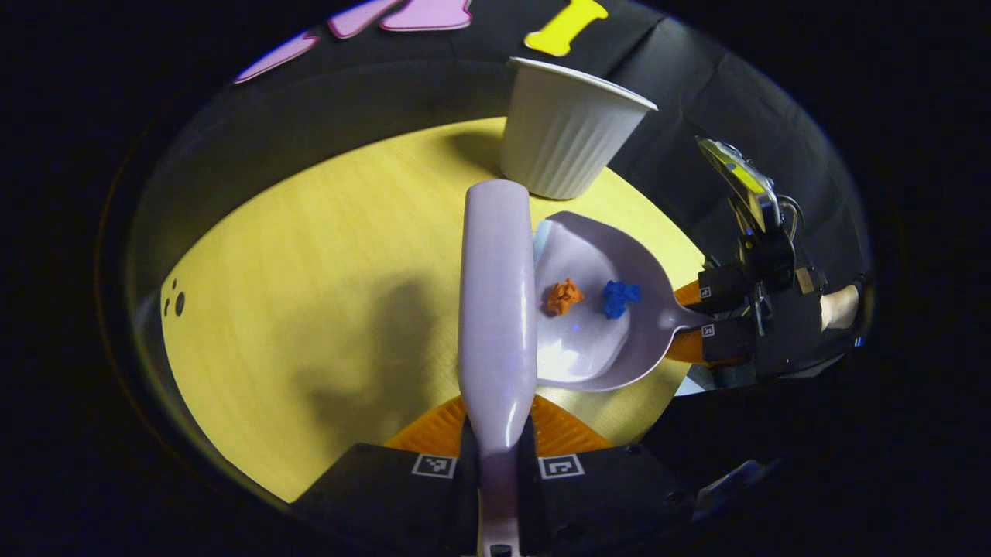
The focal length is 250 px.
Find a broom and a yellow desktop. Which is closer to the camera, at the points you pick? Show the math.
Broom: pixel (498, 310), depth ≈ 11.1 cm
Yellow desktop: pixel (310, 270), depth ≈ 21.5 cm
Comparison: 11.1 < 21.5
Closer: broom
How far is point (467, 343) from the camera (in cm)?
10.8
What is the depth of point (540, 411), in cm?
11.2
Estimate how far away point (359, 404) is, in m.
0.176
